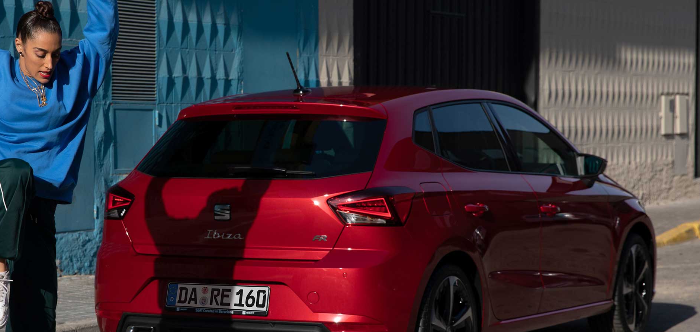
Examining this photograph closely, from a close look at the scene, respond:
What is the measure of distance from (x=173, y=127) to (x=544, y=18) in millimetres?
10781

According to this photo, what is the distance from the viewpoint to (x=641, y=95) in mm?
18808

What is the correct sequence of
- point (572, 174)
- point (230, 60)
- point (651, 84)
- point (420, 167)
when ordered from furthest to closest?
point (651, 84)
point (230, 60)
point (572, 174)
point (420, 167)

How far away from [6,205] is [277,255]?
150cm

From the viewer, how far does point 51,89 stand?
505cm

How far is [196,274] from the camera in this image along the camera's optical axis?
6.04m

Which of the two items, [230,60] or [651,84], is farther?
[651,84]

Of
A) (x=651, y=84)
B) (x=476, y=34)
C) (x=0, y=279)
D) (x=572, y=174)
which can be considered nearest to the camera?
(x=0, y=279)

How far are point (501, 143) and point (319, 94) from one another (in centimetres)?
113

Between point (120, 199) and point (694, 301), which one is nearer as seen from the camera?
point (120, 199)

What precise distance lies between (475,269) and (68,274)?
16.5ft

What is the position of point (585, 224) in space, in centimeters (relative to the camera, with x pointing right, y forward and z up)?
(138, 761, -34)

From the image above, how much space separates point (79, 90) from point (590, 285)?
3.73 meters

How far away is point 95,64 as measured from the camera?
520 cm

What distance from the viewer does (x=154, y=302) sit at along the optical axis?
6.13 meters

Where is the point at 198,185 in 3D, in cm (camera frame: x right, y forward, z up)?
(-72, 614, -9)

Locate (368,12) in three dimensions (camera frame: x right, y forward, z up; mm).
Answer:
(195, 13875, 1642)

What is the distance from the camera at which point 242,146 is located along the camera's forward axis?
625 cm

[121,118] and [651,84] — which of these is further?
[651,84]

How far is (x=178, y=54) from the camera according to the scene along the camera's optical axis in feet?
37.9

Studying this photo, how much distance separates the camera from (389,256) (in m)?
5.84

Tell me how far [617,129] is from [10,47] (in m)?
10.3

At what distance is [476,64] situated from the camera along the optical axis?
16.0m
